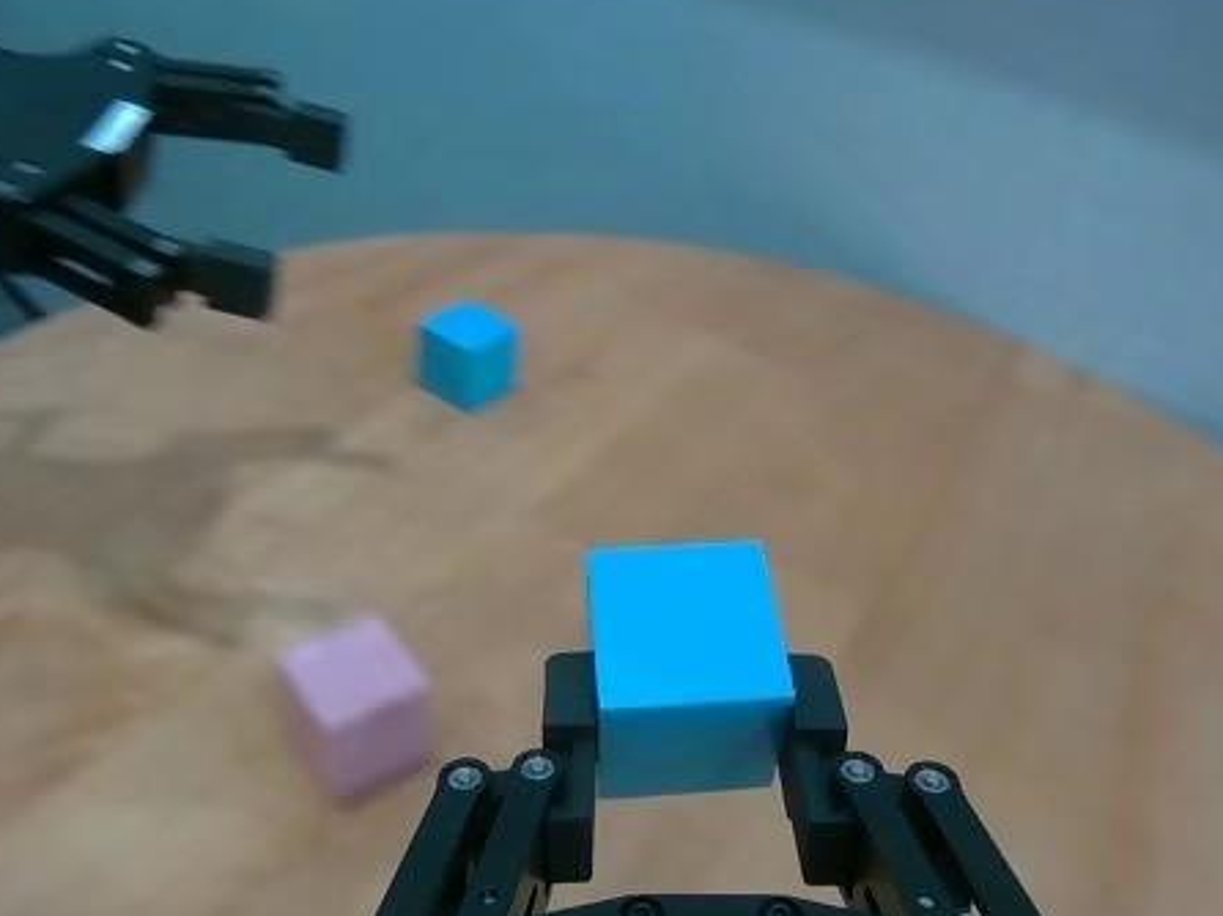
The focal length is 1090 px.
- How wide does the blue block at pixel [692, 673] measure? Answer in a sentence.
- I'd say 1.1 inches.
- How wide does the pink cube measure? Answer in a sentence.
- I'd say 1.3 inches.
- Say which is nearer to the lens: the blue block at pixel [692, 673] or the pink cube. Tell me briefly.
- The blue block.
